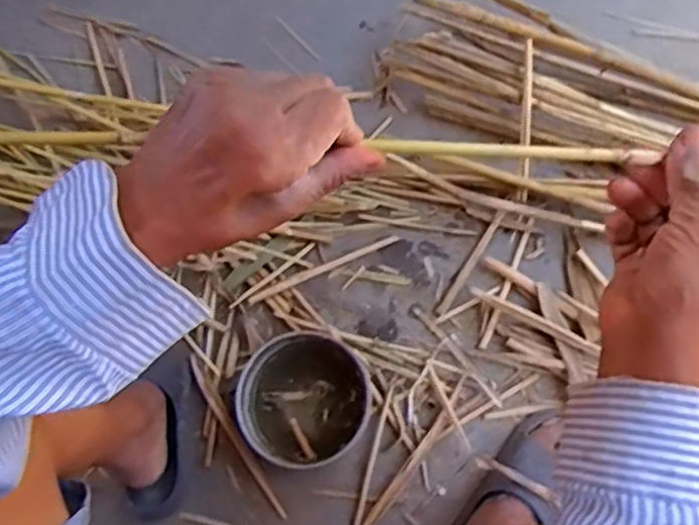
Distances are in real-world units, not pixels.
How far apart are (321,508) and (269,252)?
0.336m

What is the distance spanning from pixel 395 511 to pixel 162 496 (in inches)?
11.28

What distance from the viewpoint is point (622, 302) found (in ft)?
1.224

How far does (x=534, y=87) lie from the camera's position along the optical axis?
889mm

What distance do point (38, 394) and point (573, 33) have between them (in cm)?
83.4

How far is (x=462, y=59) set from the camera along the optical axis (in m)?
0.898

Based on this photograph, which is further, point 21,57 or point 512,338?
point 21,57

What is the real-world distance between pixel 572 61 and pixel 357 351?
0.471 metres

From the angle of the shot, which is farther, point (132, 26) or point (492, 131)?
point (132, 26)

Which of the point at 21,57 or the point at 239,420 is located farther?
the point at 21,57

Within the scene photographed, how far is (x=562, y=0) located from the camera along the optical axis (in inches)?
39.64

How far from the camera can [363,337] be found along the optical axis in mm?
906

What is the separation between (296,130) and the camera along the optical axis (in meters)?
0.318

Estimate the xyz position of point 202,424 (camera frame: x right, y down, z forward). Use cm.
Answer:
(-19.3, 21.2, 89.3)

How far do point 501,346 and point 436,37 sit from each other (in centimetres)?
41.0

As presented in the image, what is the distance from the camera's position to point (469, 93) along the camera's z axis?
3.026 ft

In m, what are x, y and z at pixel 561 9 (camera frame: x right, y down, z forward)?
(0.312, -0.372, 1.003)

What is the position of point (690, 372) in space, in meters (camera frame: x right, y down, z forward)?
(0.169, 0.054, 0.339)

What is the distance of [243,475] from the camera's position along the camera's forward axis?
876 mm

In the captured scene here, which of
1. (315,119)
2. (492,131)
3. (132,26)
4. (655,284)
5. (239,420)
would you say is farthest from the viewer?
(132,26)

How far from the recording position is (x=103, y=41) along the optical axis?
1043 millimetres

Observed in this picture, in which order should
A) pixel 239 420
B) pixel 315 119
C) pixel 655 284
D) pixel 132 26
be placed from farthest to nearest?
pixel 132 26, pixel 239 420, pixel 655 284, pixel 315 119

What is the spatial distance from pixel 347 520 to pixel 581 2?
800 mm
